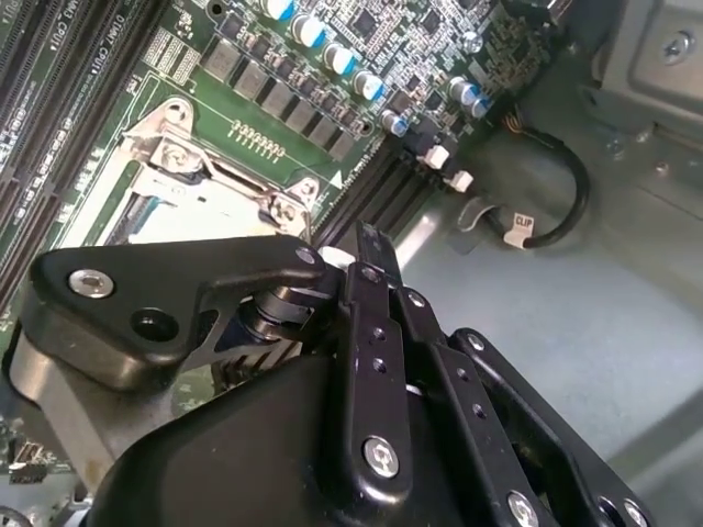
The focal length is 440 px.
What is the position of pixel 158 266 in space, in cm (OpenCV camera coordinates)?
(-3.5, 0.1, 8.0)

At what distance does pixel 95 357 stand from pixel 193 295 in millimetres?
19

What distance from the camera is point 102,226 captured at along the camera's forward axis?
0.480 ft

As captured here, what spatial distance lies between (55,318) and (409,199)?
6.02 inches

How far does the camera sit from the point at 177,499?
0.050 m

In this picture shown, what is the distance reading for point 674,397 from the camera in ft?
0.422

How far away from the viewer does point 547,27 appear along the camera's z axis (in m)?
0.177

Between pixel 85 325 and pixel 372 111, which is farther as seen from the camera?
pixel 372 111

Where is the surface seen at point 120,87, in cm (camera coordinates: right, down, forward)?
(-6.7, -5.1, 12.6)

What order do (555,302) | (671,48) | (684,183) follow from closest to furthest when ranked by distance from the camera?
(671,48) < (684,183) < (555,302)

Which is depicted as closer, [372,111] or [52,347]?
[52,347]

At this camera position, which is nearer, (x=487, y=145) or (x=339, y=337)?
(x=339, y=337)

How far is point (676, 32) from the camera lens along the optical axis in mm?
116

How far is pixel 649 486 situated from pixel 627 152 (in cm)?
10.9

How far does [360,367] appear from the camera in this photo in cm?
7.9

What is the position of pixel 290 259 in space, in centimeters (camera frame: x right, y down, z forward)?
(-1.5, -0.1, 10.6)

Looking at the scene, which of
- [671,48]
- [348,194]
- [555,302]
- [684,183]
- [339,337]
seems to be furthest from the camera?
[348,194]

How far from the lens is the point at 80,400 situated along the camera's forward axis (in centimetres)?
6.2

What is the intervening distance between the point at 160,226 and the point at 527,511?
13.6 centimetres

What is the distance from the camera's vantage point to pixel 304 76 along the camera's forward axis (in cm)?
14.7

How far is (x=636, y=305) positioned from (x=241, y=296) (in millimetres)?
129

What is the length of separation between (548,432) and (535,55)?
157 mm

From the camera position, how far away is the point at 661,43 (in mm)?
120
